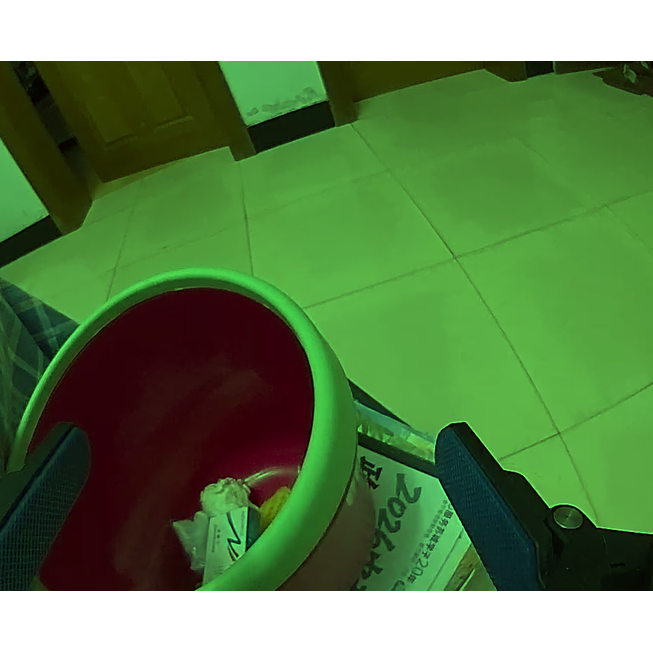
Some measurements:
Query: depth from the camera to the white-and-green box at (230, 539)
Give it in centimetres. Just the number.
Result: 35.7
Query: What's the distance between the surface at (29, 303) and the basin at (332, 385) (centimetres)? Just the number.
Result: 44.9
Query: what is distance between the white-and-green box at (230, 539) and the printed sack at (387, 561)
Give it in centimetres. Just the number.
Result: 14.6
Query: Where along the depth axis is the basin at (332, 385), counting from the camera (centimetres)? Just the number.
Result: 21.2
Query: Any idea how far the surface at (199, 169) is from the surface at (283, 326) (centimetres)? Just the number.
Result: 169.9
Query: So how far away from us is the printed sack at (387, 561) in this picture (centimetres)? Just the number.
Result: 36.2
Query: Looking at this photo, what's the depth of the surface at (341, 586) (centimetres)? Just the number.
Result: 32.8
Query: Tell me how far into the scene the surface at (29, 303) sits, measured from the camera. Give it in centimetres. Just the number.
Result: 45.5
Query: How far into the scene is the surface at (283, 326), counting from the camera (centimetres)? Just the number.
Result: 27.3
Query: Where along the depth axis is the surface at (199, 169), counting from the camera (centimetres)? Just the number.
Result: 174.2
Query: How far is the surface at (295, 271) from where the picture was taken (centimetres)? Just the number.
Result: 112.7
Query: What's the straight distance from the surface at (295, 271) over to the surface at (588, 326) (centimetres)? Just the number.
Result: 73.3
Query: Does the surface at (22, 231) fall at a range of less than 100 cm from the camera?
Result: no
